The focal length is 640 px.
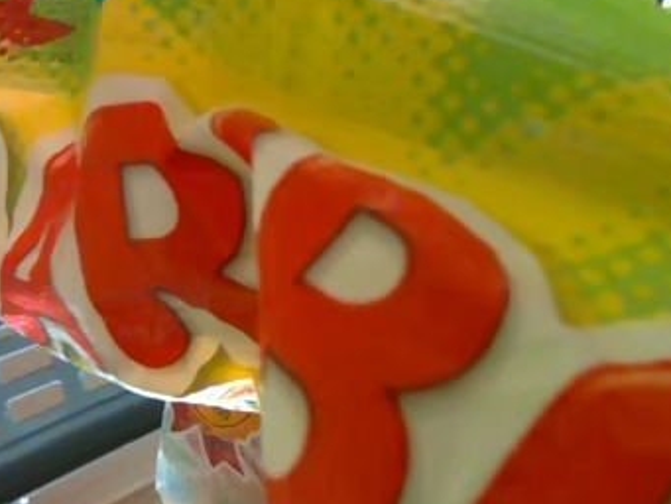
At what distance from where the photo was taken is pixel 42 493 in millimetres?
333

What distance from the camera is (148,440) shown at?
1.192 ft

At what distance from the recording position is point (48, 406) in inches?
13.30

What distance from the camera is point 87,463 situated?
34.7cm
